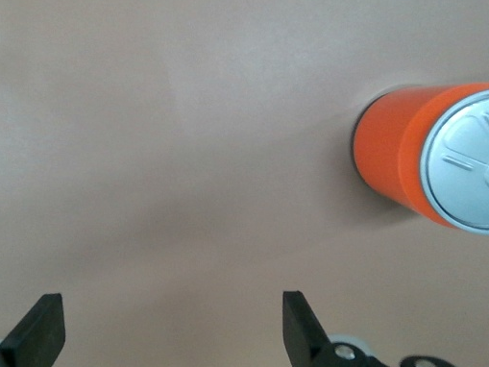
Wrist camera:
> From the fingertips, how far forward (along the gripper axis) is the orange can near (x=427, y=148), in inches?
10.1 inches.
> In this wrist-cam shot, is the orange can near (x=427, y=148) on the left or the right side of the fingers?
Right.
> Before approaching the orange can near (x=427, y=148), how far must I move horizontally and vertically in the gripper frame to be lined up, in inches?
Right: 10.7 inches, up: 1.8 inches.
